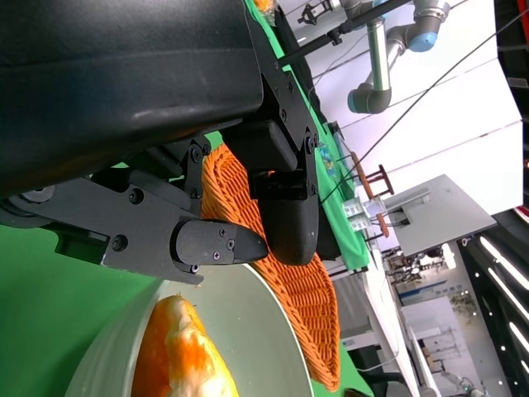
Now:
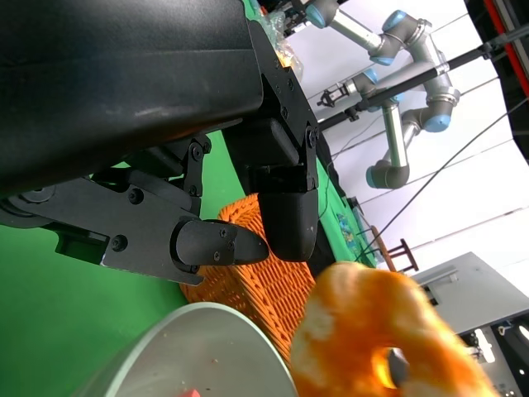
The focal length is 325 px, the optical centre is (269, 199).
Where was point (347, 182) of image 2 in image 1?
[328, 106]
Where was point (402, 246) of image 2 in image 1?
[380, 171]
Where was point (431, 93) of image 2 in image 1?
[419, 7]
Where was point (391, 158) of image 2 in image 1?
[373, 81]
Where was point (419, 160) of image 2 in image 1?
[402, 82]
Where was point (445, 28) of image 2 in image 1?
out of view
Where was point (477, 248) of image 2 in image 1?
[450, 170]
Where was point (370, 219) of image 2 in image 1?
[351, 144]
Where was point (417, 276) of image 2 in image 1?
[392, 199]
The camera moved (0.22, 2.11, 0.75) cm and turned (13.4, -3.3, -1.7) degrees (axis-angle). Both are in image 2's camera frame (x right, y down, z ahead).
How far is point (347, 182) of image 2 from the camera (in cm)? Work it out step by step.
Same point in image 1: (328, 106)
Lens distortion: small
Corrected for the turn = (328, 106) rotated by (-13.4, 3.3, 1.7) degrees = (347, 186)
Parallax in y = 186 - 182 = 4 px, too small to triangulate
Estimated depth: about 191.5 cm
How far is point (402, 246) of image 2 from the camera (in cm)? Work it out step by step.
Same point in image 1: (380, 171)
Lens distortion: small
Corrected for the turn = (380, 171) rotated by (-13.4, 3.3, 1.7) degrees = (402, 251)
Parallax in y = 251 - 246 = 5 px, too small to triangulate
Estimated depth: about 120.2 cm
